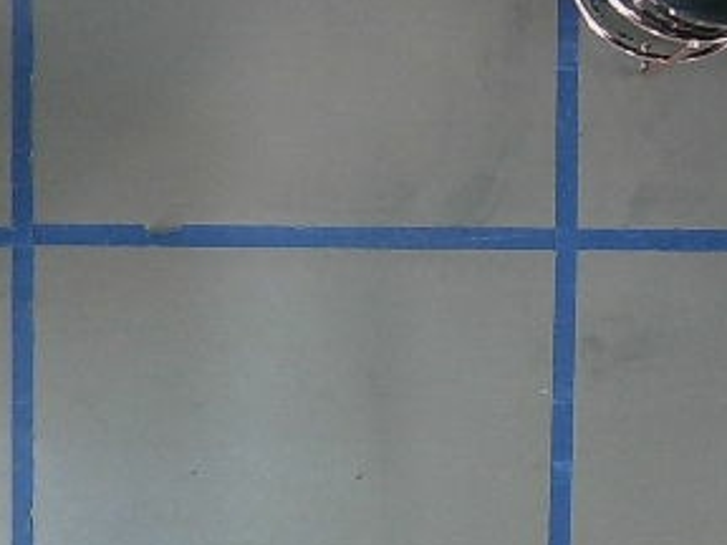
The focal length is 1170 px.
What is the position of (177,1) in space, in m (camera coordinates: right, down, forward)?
(-0.082, -0.121, 0.531)

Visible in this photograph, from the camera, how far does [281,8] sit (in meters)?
0.527

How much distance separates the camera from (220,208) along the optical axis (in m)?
0.534

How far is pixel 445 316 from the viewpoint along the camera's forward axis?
0.529 m

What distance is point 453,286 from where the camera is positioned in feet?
1.732

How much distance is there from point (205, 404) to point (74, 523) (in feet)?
0.266

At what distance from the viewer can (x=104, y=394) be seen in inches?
21.40

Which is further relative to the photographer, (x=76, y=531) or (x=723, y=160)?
(x=76, y=531)

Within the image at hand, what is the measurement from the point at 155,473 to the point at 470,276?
16.9 centimetres

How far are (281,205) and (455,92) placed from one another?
0.307 ft

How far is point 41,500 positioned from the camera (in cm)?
54.9

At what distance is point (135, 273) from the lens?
0.539 m

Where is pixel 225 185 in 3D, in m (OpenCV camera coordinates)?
(-0.061, -0.039, 0.534)

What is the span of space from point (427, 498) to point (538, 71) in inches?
7.90

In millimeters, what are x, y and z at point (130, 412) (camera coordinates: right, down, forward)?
(-105, 63, 543)

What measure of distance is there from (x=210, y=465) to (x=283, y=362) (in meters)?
0.058

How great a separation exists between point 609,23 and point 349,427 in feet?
0.705

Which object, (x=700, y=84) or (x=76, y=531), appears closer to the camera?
(x=700, y=84)

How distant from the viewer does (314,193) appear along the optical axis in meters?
0.531

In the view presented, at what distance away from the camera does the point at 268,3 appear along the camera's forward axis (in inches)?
20.77
